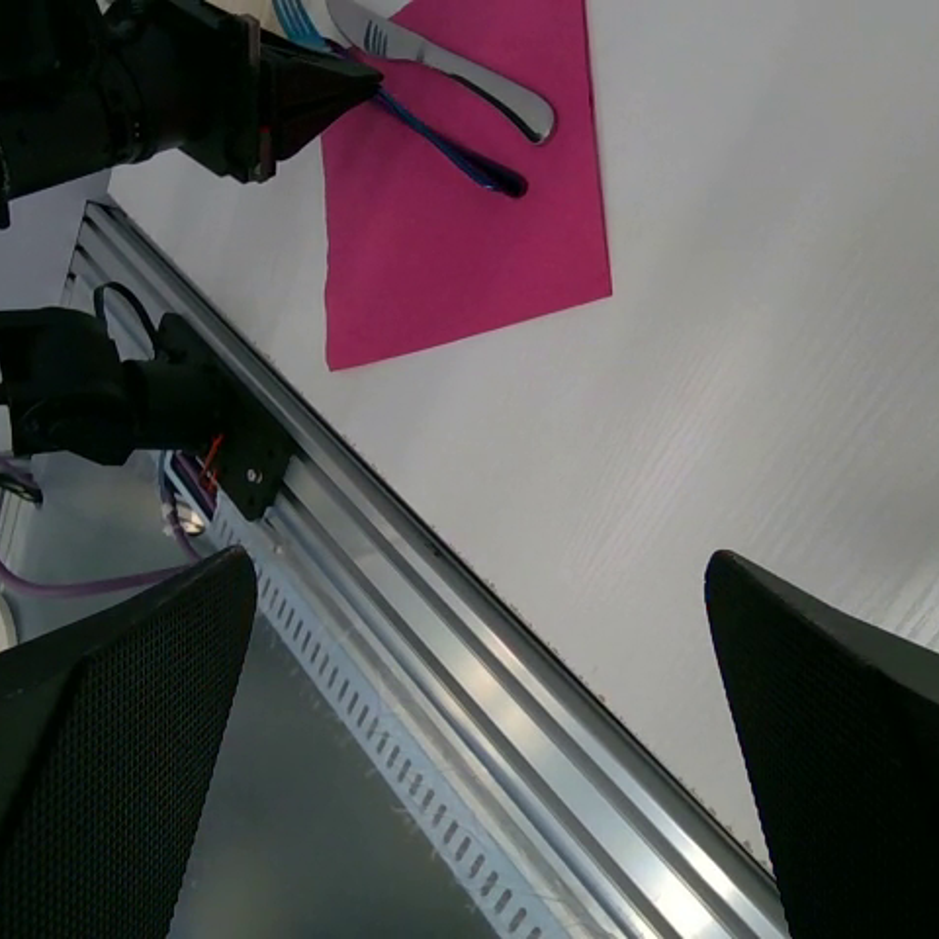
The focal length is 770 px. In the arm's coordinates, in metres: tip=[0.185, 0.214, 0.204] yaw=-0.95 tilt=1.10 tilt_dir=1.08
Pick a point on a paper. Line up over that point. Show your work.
Paper: at (437, 263)
Going straight down, the gripper lands at: (811, 534)
Offset right in the image ≈ -0.196 m
Offset up in the image ≈ 0.144 m
Image right, in the arm's axes = (cos(yaw), sin(yaw)) = (cos(-0.95), sin(-0.95)) = (0.582, -0.813)
Image up, in the arm's axes = (-sin(yaw), cos(yaw)) = (0.813, 0.582)
Move = offset right × image right + offset up × image up = -0.196 × (0.582, -0.813) + 0.144 × (0.813, 0.582) = (0.003, 0.243) m
Target = tip + move = (0.185, 0.214) + (0.003, 0.243) = (0.188, 0.457) m
Distance to move = √(0.003² + 0.243²) = 0.243 m
Lined up already (within 0.02 m)? 0.243 ≥ 0.02, so no
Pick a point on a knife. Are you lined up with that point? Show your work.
Knife: at (366, 30)
Going straight down, the gripper lands at: (811, 534)
Offset right in the image ≈ -0.248 m
Offset up in the image ≈ 0.296 m
Image right, in the arm's axes = (cos(yaw), sin(yaw)) = (cos(-0.95), sin(-0.95)) = (0.582, -0.813)
Image up, in the arm's axes = (-sin(yaw), cos(yaw)) = (0.813, 0.582)
Move = offset right × image right + offset up × image up = -0.248 × (0.582, -0.813) + 0.296 × (0.813, 0.582) = (0.096, 0.374) m
Target = tip + move = (0.185, 0.214) + (0.096, 0.374) = (0.281, 0.588) m
Distance to move = √(0.096² + 0.374²) = 0.386 m
Lined up (within 0.02 m)? 0.386 ≥ 0.02, so no
